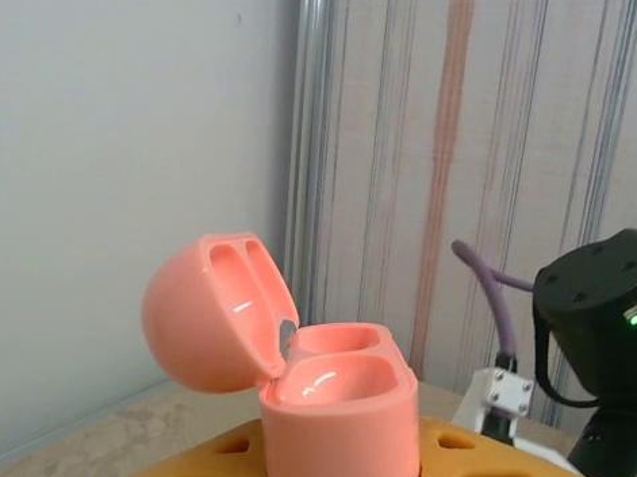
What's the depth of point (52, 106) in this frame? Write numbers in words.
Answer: sixty-three centimetres
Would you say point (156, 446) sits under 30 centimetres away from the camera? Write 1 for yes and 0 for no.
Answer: 0
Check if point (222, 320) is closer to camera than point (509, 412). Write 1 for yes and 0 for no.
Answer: 1
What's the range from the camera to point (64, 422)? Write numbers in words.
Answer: seventy-three centimetres
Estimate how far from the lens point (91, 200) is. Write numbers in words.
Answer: seventy centimetres
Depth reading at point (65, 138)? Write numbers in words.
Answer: sixty-five centimetres
